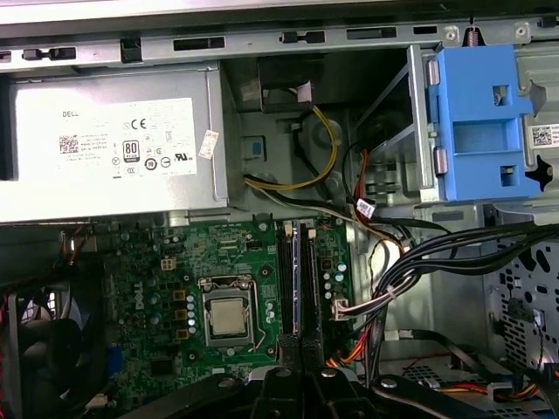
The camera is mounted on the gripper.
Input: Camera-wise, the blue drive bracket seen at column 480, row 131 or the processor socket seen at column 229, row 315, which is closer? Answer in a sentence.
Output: It's the blue drive bracket.
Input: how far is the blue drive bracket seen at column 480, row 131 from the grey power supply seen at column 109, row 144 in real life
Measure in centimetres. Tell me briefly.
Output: Best guess: 20.2 cm.
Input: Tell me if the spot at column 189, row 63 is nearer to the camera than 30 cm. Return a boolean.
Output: true
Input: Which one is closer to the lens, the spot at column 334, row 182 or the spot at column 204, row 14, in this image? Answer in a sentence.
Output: The spot at column 204, row 14 is nearer the lens.
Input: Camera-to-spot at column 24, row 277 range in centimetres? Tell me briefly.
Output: Roughly 21.6 cm.
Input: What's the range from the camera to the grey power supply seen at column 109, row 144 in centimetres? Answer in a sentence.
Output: That's 18.9 cm.
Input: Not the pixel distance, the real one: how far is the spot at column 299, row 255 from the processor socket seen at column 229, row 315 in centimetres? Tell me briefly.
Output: About 8.6 cm.
